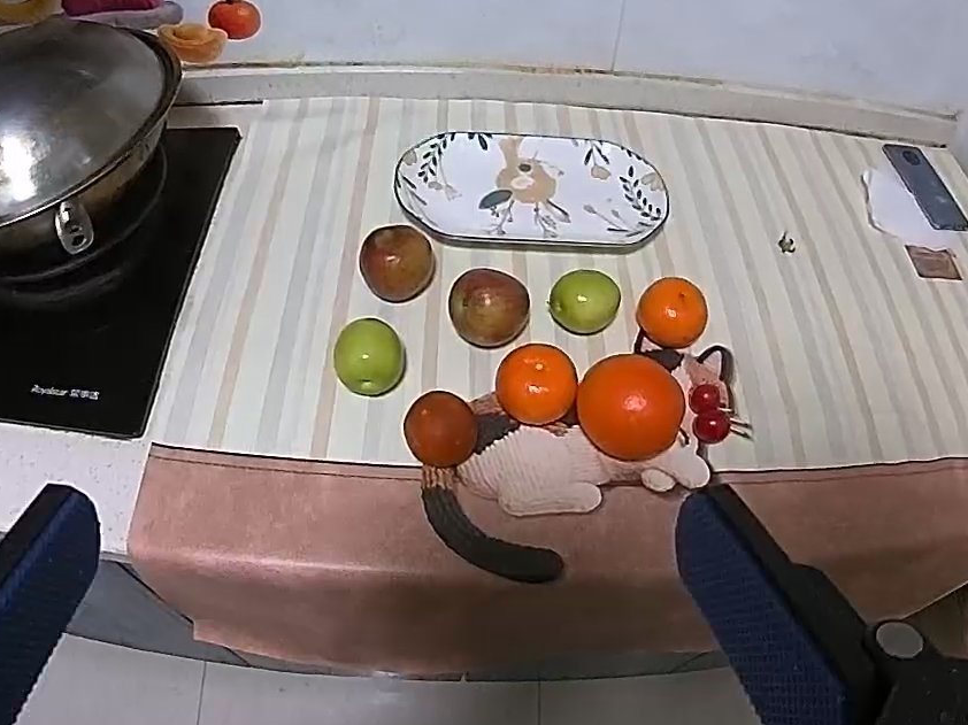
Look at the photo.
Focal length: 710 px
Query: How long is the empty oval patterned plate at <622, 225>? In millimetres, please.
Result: 284 millimeters.
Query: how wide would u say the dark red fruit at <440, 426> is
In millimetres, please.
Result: 57 millimeters.
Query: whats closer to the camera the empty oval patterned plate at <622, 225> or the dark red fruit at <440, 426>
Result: The dark red fruit.
